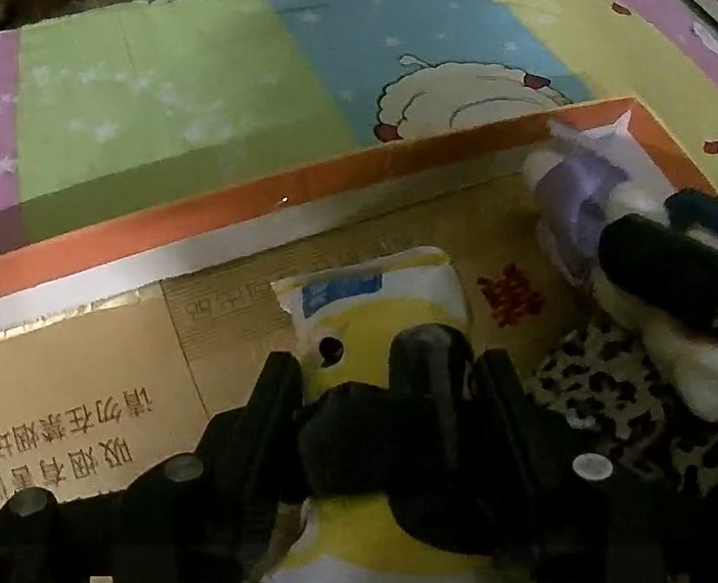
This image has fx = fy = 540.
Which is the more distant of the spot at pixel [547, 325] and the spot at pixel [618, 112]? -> the spot at pixel [618, 112]
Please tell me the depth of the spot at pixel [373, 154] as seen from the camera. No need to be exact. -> 15 cm
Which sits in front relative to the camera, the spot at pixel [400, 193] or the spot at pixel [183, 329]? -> the spot at pixel [183, 329]
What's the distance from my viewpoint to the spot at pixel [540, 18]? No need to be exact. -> 27 cm
